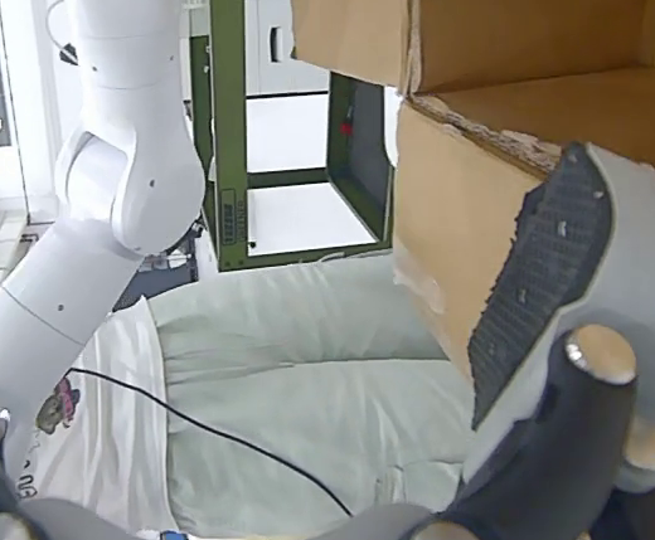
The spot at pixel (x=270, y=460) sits 77.1 centimeters from the camera.
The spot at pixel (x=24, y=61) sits 630.5 centimeters from the camera.
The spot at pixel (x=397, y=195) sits 36.8 centimeters from the camera.
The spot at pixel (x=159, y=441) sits 76.9 centimeters from the camera.
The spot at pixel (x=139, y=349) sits 80.8 centimeters from the camera.
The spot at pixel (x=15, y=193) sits 690.4 centimeters from the camera.
